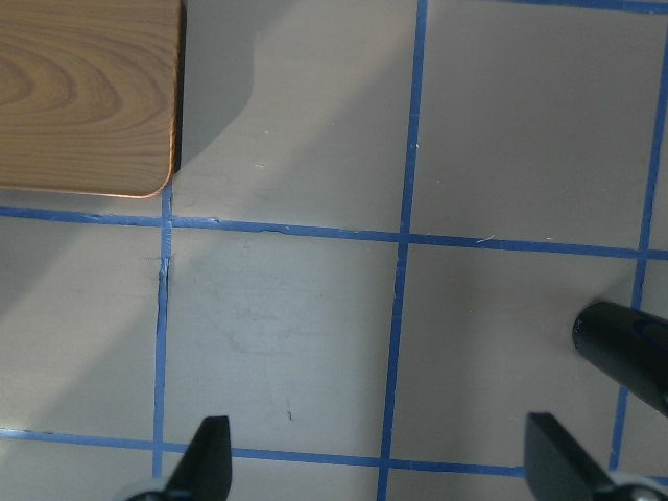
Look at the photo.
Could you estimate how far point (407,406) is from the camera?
503 millimetres
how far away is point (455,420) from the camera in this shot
504 millimetres
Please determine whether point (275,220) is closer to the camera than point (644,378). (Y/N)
N
